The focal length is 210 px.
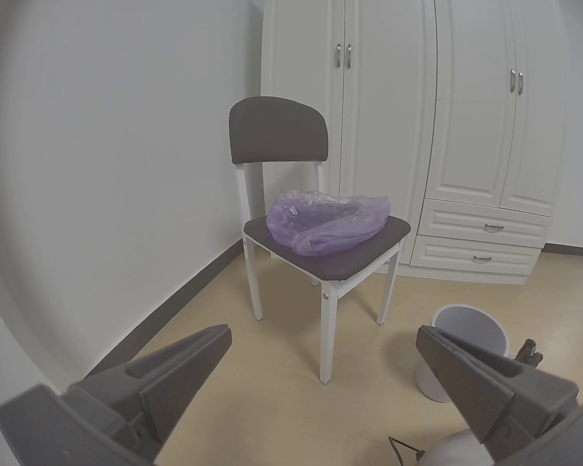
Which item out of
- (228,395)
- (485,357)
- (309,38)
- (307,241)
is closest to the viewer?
(485,357)

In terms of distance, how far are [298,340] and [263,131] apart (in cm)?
71.4

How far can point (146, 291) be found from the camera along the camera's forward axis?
70.1 cm

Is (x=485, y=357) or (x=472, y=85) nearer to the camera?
(x=485, y=357)

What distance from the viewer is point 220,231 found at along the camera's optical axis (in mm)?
1112

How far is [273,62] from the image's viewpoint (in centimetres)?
79.1

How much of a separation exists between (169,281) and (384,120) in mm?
1136

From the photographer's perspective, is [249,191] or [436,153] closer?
[436,153]

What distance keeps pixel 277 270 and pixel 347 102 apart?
90.5 cm

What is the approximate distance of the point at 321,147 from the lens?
72.7 cm

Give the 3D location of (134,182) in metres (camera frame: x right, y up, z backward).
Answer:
(-0.551, 0.169, -0.620)

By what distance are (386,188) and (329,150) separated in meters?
0.313

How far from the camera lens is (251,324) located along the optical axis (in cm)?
78.8

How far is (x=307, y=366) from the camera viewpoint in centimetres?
60.6

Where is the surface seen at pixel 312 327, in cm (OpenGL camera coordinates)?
(7.5, -36.9, -76.0)

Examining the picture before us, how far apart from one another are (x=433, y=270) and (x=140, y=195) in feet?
4.468

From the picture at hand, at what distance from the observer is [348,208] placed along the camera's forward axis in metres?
0.576

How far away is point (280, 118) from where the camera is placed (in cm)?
59.7

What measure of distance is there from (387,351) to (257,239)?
1.916 feet

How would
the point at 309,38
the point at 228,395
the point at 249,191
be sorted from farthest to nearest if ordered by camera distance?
the point at 249,191 → the point at 309,38 → the point at 228,395

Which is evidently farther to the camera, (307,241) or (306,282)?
(306,282)

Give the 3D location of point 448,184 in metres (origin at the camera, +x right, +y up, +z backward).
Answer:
(0.693, 0.217, -0.737)

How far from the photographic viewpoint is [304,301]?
901 millimetres
